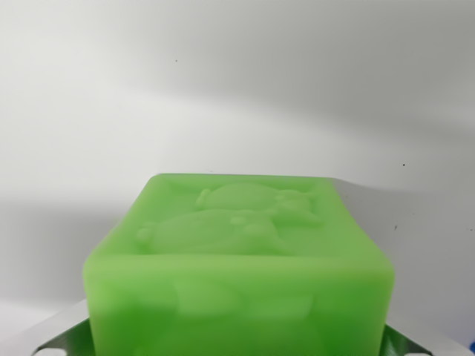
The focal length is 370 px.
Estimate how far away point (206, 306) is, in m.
0.070
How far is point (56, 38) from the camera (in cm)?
10.2
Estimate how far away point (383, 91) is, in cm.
10.5
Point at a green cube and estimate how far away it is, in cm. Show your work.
Pixel: (218, 265)
Endpoints: (85, 265), (390, 265)
Apparent size = 390 - 85 = 305 px
Physical size: about 5.5 cm
Depth = focal length * physical size / apparent size = 370 * 5.5 / 305 = 6.7 cm
